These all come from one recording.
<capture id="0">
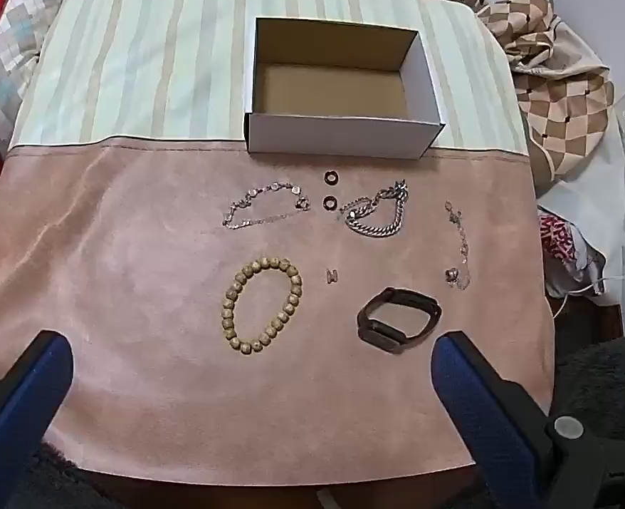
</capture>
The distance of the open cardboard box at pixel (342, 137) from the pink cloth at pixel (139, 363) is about 26.8 cm.
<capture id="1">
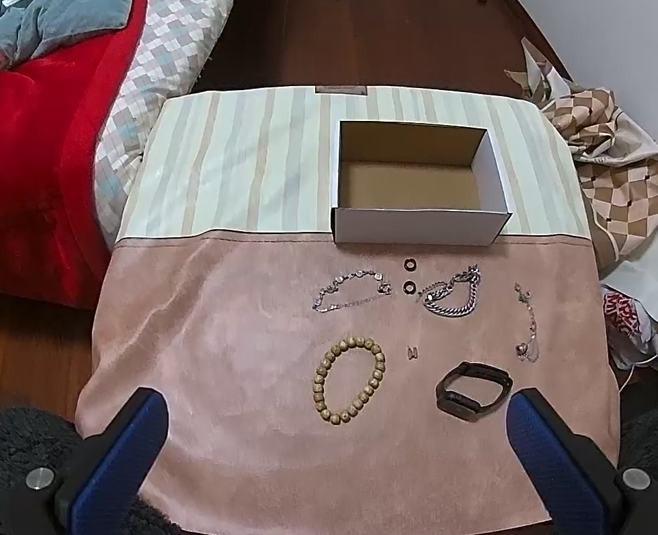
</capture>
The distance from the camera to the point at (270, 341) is 39.7 cm.
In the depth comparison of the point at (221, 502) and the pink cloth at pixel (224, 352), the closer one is the point at (221, 502).
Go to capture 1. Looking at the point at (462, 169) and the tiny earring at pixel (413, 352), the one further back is the point at (462, 169).
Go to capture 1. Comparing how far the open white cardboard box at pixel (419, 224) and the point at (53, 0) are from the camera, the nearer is the open white cardboard box at pixel (419, 224).
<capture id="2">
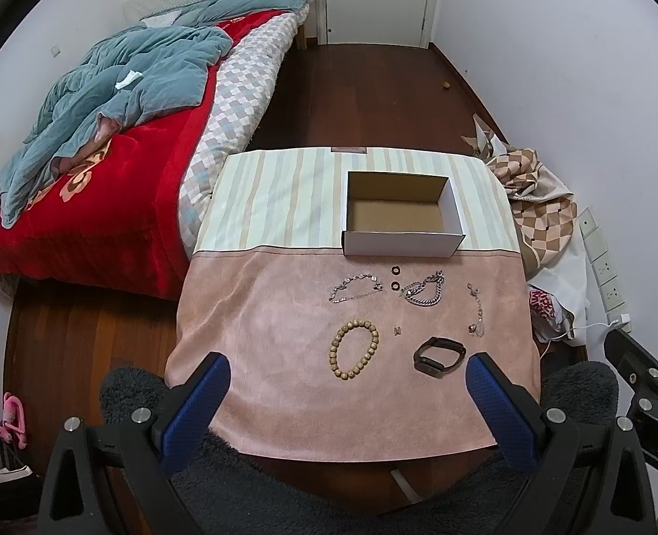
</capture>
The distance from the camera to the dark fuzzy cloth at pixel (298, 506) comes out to 27.0 cm.
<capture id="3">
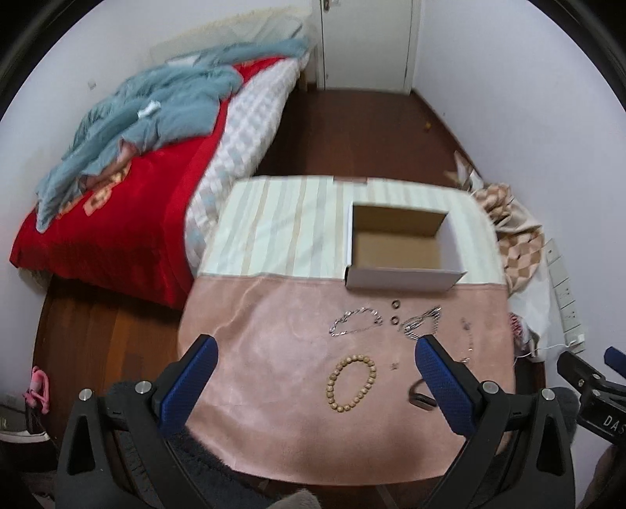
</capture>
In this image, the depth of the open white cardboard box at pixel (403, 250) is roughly 40.2 cm.
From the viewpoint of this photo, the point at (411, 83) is 169.6 cm away.
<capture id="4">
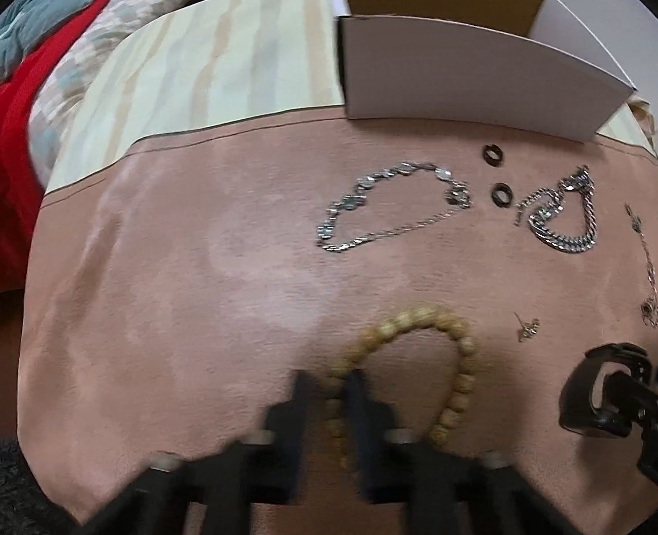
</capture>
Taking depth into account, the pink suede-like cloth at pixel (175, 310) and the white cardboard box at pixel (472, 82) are 18.9 cm apart.
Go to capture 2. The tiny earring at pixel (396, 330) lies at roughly 38.7 cm from the camera.
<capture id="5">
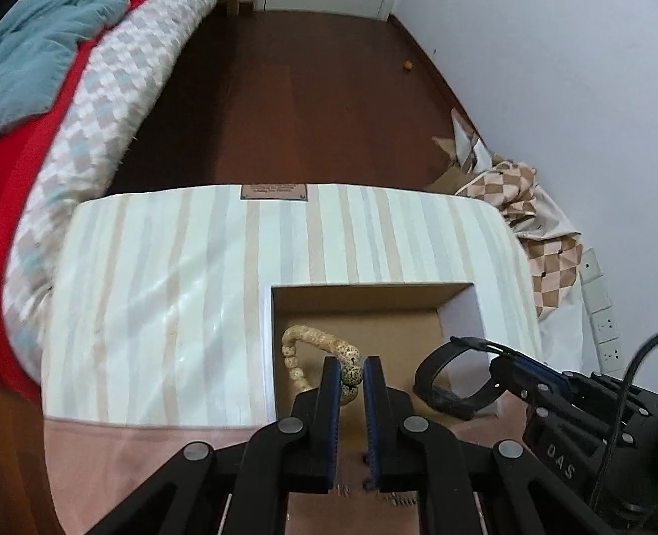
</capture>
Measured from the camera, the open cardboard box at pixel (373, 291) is 24.1 cm away.
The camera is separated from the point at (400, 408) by 8.6 cm.
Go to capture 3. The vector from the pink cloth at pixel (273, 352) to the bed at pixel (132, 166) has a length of 68.7 cm.
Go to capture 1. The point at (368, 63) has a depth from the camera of 123.4 cm.
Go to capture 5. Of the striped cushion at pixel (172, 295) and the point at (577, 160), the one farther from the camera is the point at (577, 160).
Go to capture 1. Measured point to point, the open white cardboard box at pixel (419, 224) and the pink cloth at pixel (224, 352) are 23.1 cm apart.
